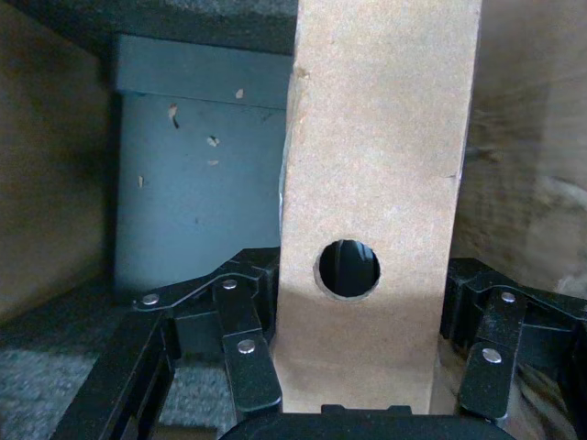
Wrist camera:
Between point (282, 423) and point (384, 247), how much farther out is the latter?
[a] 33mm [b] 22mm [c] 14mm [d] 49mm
d

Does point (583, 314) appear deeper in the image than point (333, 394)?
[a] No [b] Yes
a

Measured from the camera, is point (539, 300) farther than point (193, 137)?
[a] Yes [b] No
b

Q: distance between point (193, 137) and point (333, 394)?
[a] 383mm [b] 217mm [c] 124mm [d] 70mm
b

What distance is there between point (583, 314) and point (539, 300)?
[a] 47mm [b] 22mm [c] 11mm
c

